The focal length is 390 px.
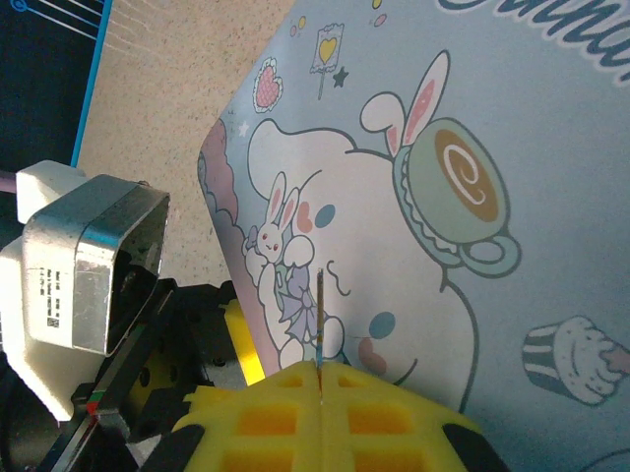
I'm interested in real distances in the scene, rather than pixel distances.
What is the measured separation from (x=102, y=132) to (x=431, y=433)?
54.5cm

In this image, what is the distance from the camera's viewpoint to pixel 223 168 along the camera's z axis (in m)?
0.152

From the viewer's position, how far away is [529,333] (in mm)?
69

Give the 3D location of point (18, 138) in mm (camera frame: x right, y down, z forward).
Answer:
(-440, -151, 563)

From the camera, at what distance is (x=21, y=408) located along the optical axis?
138 mm

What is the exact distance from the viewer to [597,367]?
0.206 feet

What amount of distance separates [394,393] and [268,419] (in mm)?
25

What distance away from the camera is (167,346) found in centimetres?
15.1

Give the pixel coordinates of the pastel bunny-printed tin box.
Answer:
(472,295)

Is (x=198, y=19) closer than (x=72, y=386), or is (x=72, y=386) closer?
(x=72, y=386)

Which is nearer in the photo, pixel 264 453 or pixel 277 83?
pixel 264 453

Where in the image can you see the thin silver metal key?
[321,324]

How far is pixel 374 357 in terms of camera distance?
0.087 meters

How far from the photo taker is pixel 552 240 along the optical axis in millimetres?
70

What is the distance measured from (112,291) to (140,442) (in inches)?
1.91

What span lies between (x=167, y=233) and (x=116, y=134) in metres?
0.202

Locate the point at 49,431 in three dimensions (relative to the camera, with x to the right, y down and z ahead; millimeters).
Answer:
(-93, 67, 133)

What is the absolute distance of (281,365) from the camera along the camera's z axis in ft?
0.354

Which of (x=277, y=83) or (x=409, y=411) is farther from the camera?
(x=277, y=83)
